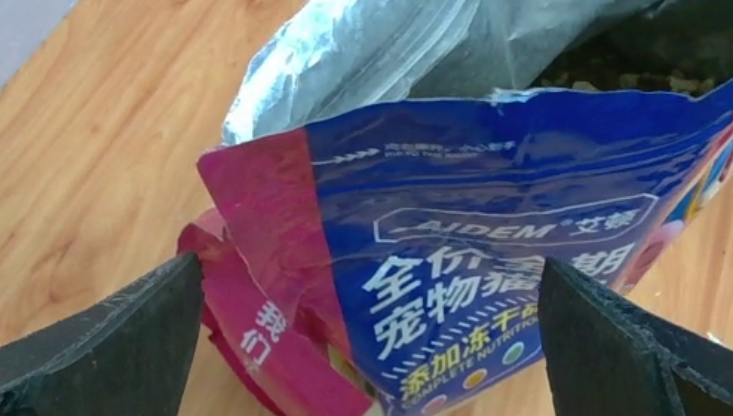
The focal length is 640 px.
Q: The spot at pixel (481, 9): more than 30 cm from the lens or not?
A: No
Q: What is the depth value of the spot at pixel (453, 0)?
A: 16.6 cm
Q: Check: the spot at pixel (505, 155) nearer than 9.4 cm to camera?
A: No
